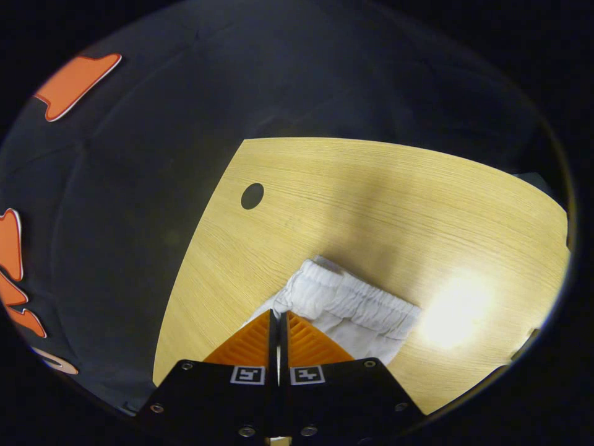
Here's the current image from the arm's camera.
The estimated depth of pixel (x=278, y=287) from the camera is 25.9cm.
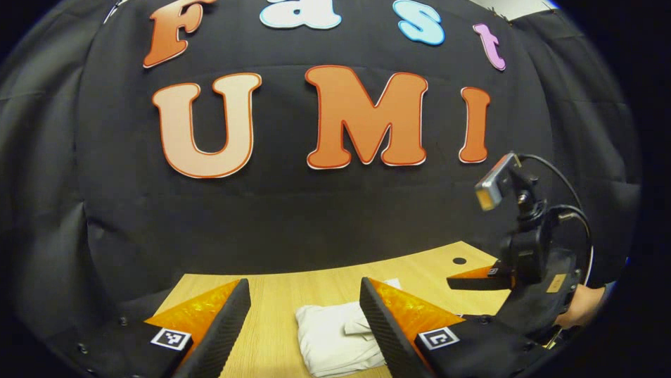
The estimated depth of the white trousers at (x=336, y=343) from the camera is 29.3cm.
